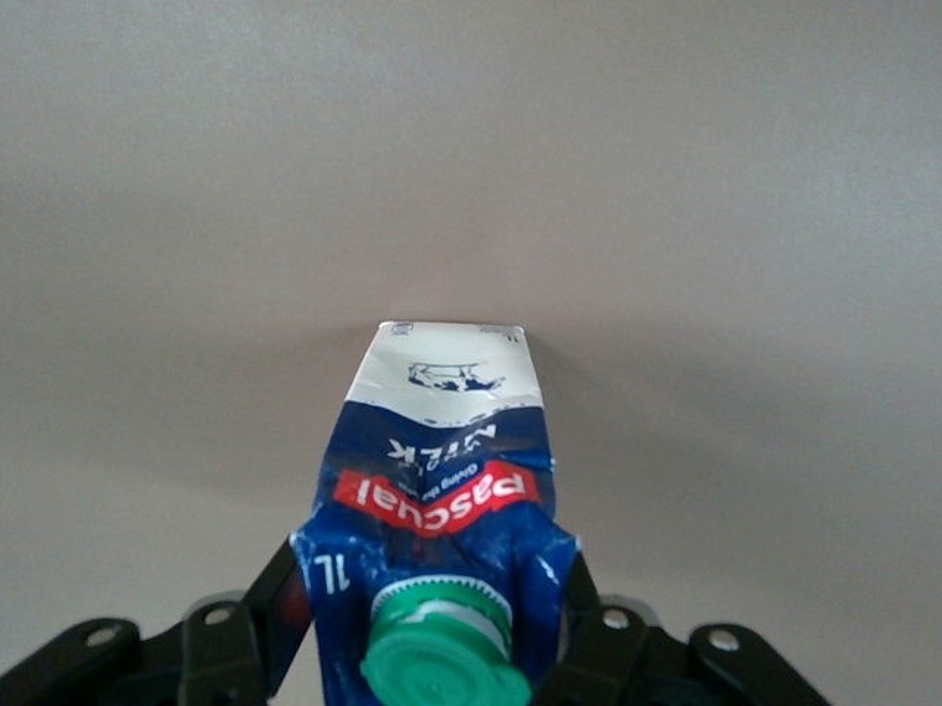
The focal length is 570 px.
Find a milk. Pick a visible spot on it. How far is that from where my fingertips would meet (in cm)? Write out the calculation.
Where the fingertips would meet: pixel (437, 562), depth ≈ 16.4 cm
Milk: pixel (436, 486), depth ≈ 15.5 cm
Forward = object depth - fingertip depth = 15.5 - 16.4 = -0.9 cm
Right of the fingertips ≈ 0.0 cm
Down from the fingertips ≈ -2.4 cm
Total distance = √(forward² + right² + down²) = √((-0.9)² + 0.0² + (-2.4)²) = 2.6 cm
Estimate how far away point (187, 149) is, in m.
0.267
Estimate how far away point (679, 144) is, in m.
0.264
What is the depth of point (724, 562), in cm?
32.9
